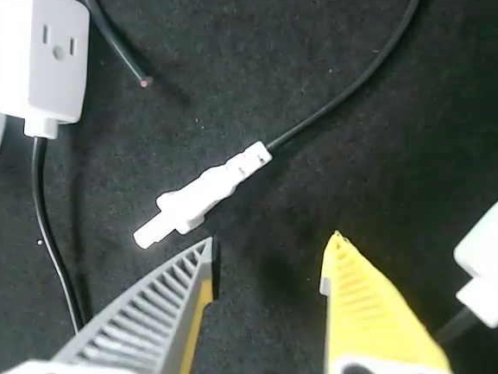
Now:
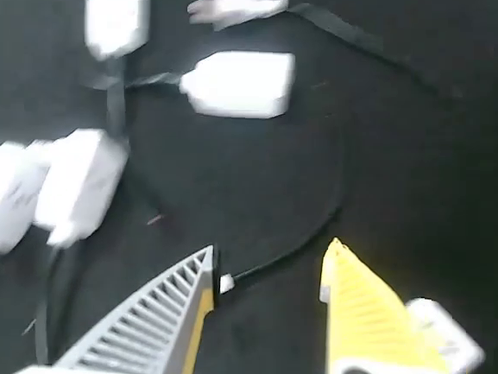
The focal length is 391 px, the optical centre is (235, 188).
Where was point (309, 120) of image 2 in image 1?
out of view
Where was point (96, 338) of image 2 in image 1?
on the gripper
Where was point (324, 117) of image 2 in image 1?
out of view
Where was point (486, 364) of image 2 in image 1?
out of view
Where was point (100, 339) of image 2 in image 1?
on the gripper
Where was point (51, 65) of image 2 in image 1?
out of view
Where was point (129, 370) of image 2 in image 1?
on the gripper
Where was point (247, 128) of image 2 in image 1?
out of view
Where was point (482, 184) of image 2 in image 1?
out of view
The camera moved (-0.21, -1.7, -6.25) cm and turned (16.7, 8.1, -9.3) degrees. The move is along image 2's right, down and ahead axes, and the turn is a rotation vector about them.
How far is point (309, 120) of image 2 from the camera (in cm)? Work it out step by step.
Match in image 1: out of view, so can't triangulate
Estimated depth ≈ 22.7 cm
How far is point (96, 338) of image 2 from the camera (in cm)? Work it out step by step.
Match in image 1: it moves with the camera, so can't triangulate
Estimated depth ≈ 8.4 cm
